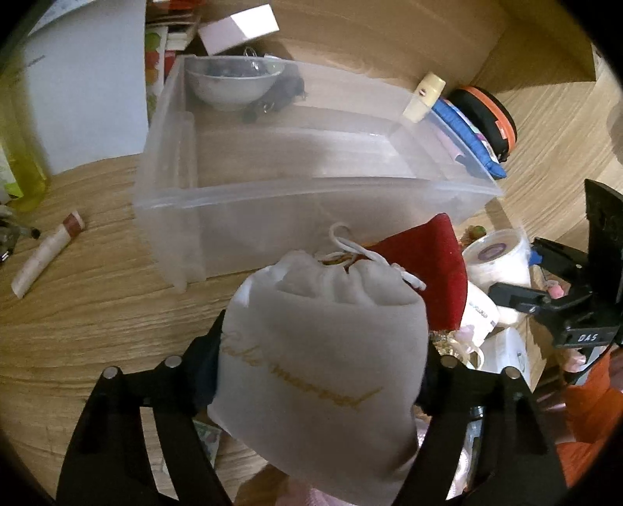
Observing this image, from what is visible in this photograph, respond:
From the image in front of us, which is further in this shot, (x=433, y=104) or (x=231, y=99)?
(x=433, y=104)

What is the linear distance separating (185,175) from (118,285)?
9.0 cm

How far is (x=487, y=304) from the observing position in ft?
0.33

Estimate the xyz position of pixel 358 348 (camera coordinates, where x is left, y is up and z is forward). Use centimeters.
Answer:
(-1.5, -3.0, 7.0)

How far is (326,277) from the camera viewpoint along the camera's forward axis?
92 mm

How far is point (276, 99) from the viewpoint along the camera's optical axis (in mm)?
192

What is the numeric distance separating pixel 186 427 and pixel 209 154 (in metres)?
0.19

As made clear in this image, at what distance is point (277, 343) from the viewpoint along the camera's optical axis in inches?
3.10

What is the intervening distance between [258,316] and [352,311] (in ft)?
0.12

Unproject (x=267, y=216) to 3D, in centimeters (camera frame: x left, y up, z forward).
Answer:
(1.7, 1.3, 9.0)

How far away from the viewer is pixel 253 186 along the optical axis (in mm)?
73

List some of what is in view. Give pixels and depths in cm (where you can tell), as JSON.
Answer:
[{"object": "clear plastic bin", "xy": [312, 187]}, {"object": "grey drawstring pouch", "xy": [319, 350], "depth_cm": 7.3}]

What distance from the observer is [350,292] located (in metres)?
0.08

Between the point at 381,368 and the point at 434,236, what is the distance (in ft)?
0.27

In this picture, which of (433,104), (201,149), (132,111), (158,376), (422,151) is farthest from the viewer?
(433,104)

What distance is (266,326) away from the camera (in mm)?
84

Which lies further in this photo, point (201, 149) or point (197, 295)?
point (201, 149)

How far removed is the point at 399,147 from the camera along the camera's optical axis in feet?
0.86
